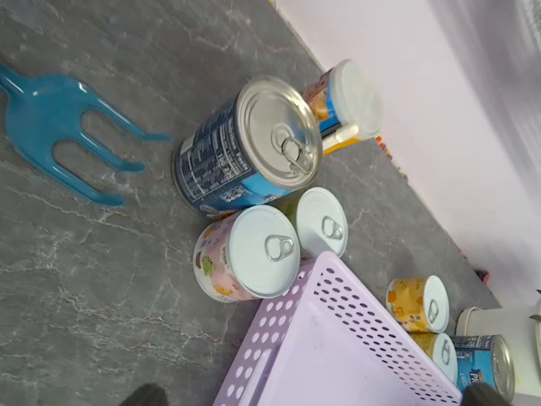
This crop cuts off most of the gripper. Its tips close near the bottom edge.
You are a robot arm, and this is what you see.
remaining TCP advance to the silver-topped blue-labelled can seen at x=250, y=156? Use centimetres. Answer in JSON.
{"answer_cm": 17}
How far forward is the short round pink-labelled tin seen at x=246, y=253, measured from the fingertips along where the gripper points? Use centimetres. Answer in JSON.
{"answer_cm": 17}
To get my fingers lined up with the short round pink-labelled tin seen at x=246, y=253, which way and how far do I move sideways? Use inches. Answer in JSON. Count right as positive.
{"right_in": -2}
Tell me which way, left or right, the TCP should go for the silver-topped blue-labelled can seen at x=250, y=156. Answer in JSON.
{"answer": "left"}
